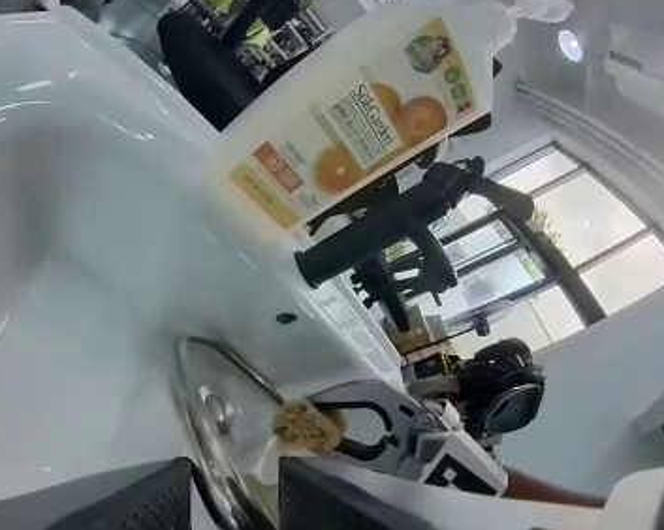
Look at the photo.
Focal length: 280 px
Which object, the spot at pixel (142, 331) or the spot at pixel (63, 85), has more distance to the camera? Reply in plain English.
=> The spot at pixel (142, 331) sits farther back.
From the camera, how far is the spot at pixel (63, 143)? In inches, please. Round it. Reply in plain English.
=> Its depth is about 5 inches.
Could you figure out which of the spot at pixel (55, 121) and the spot at pixel (44, 250) is farther away? Reply in plain English.
=> It would be the spot at pixel (44, 250).
What's the depth to the spot at pixel (108, 119)? In inches, please. Round it. Reply in plain English.
=> That's 6 inches.
